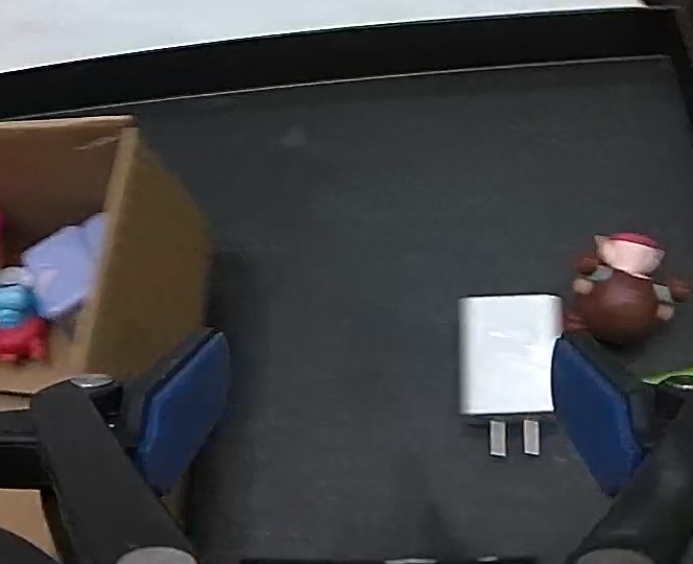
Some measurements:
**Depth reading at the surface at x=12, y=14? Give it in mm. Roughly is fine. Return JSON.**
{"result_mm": 445}

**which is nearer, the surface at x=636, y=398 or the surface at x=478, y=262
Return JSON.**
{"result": "surface at x=636, y=398"}

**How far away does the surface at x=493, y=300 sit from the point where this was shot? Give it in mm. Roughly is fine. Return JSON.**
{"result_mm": 284}

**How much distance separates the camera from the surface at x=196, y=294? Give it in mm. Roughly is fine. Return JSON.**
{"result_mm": 291}

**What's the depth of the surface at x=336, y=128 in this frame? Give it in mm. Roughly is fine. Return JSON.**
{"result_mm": 350}

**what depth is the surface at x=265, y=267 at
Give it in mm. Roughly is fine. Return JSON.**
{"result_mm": 327}

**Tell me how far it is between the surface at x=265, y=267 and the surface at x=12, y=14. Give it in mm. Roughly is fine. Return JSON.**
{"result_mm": 270}

